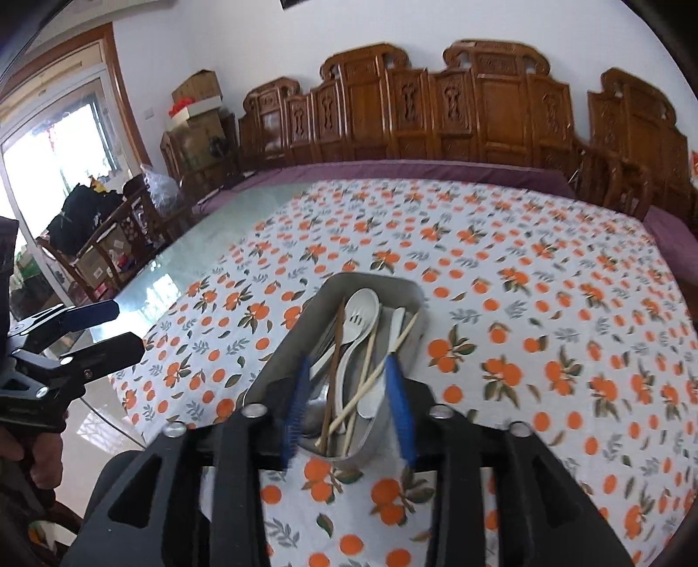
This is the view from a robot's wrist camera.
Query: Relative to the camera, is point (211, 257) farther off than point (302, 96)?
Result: No
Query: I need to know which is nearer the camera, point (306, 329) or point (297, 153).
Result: Point (306, 329)
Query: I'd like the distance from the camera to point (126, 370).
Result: 0.357 m
